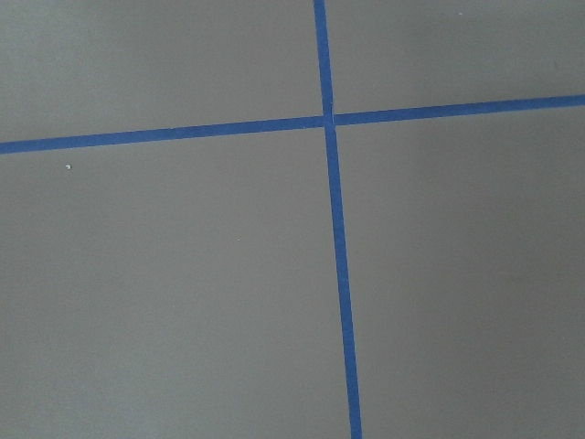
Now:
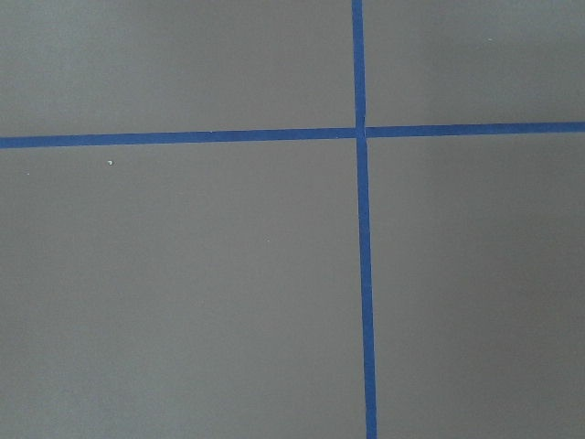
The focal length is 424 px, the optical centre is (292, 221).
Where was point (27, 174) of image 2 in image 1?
out of view
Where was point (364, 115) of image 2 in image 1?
[331, 102]
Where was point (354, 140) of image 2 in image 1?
[322, 129]
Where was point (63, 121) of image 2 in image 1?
[17, 126]
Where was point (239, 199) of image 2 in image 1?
[206, 198]
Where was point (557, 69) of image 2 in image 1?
[533, 41]
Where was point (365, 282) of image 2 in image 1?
[341, 276]
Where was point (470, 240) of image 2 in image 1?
[449, 227]
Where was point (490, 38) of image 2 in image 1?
[461, 12]
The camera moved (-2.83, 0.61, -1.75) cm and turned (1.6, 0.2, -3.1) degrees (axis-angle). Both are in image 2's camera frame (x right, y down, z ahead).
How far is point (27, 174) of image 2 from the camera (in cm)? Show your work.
Same point in image 1: out of view, so can't triangulate
Estimated depth ~ 39.6 cm
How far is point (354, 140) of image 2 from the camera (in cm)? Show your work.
Same point in image 1: (322, 129)
Lens distortion: small
Corrected for the turn = (322, 129) rotated by (-1.6, -0.2, 3.1) degrees = (325, 143)
Disparity in x = 325 - 354 = -29 px
Pixels from centre = 325 - 292 = 33 px
Depth = (focal length * move right - pixels from centre * move ahead) / disparity = (424 * (-2.83) - 33 * (-1.75)) / (-29) = (-1199.92 - (-57.75)) / (-29) = -1142.17 / (-29) = 39.4 cm
